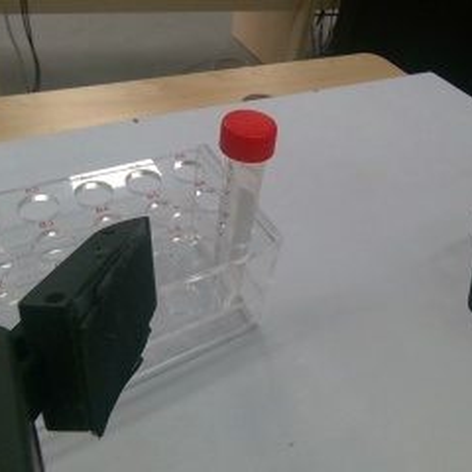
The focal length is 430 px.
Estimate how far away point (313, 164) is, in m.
0.37
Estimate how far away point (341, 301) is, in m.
0.27
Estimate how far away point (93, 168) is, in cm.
31.5
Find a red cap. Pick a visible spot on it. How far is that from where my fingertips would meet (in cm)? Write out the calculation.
Where the fingertips would meet: at (307, 243), depth ≈ 11.2 cm
Red cap: at (246, 126), depth ≈ 15.6 cm
Forward = object depth - fingertip depth = 15.6 - 11.2 = 4.4 cm
Right of the fingertips ≈ -1.8 cm
Down from the fingertips ≈ -4.2 cm
Total distance = sqrt(forward^2 + right^2 + down^2) = sqrt(4.4^2 + (-1.8)^2 + (-4.2)^2) = 6.3 cm
